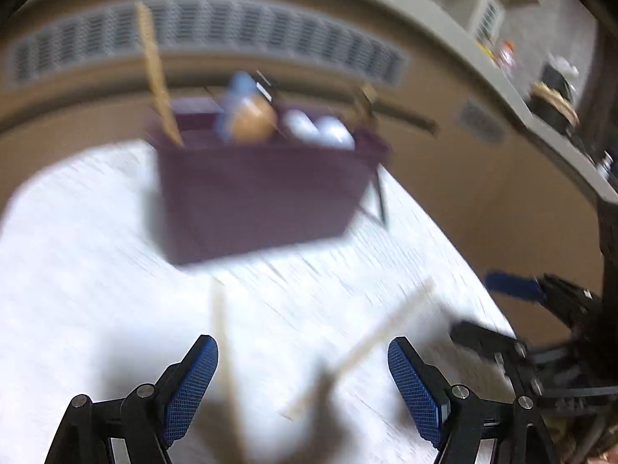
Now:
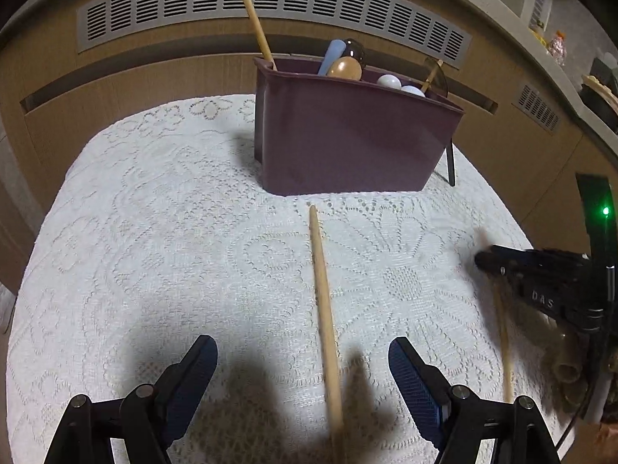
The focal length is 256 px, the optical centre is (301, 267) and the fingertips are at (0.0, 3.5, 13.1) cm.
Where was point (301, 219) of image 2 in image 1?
[202, 296]
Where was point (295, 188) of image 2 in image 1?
[199, 255]
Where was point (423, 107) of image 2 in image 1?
[342, 157]
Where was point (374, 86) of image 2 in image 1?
[283, 147]
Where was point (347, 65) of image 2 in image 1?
[253, 117]
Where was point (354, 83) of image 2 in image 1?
[258, 147]
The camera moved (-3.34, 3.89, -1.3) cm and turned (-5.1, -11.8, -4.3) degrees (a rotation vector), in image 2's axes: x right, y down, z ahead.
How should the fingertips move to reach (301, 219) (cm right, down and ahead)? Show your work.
Match in image 1: (202, 296)
Lens distortion: small
With the camera's turn undone = (202, 296) rotated by (5.1, 11.8, 4.3) degrees = (258, 267)
Disparity in y = 267 − 219 = 48 px
Pixels from centre = 267 − 267 = 0 px
Depth = (focal length × move down − pixels from centre × move ahead) ÷ disparity = (256 × 3.89 − 0 × (-1.3)) ÷ 48 = (995.84 − 0) ÷ 48 = 995.84 ÷ 48 = 20.7 cm
Right of the camera = (x − centre x) × depth ÷ focal length = (301 − 301) × 20.7 ÷ 256 = 0.0 cm
Down from the camera = (y − centre y) × depth ÷ focal length = (219 − 267) × 20.7 ÷ 256 = -3.9 cm
From the fingertips = (right, down, depth) − fingertips = (0.0, -3.9, 20.7) − (0.0, 3.5, 13.1) = (0.0, -7.4, 7.6) cm
Between the fingers? no
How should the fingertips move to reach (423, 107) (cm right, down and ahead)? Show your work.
Match in image 1: (342, 157)
Lens distortion: too large to triangulate
Estimated depth ≈ 15.7 cm
Right of the camera ≈ 9.7 cm
Down from the camera ≈ -12.7 cm
From the fingertips = (right, down, depth) − fingertips = (9.7, -12.7, 15.7) − (0.0, 3.5, 13.1) = (9.7, -16.2, 2.6) cm
Between the fingers? no
